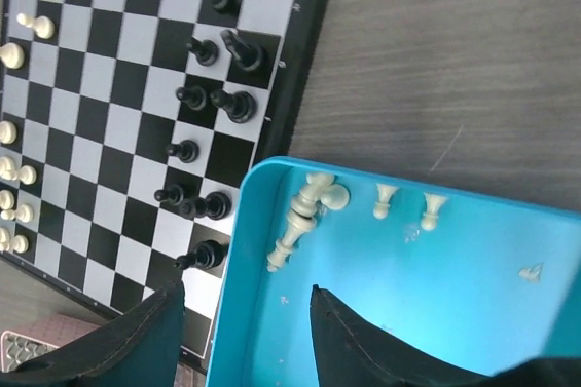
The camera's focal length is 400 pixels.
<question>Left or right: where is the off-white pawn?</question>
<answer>Left.</answer>
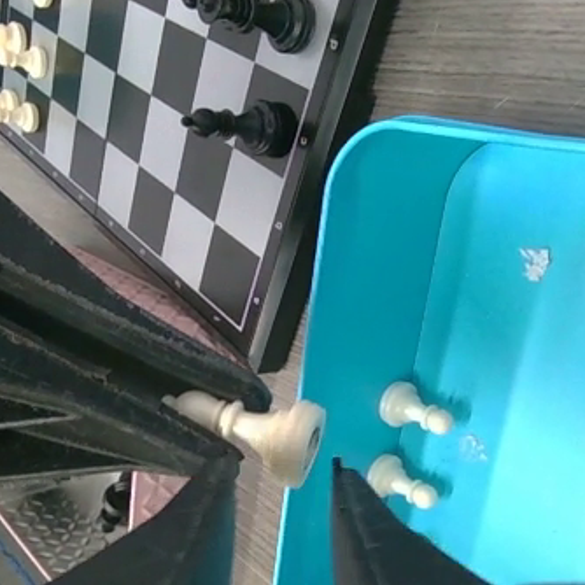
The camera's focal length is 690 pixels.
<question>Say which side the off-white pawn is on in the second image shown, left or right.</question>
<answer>Right.</answer>
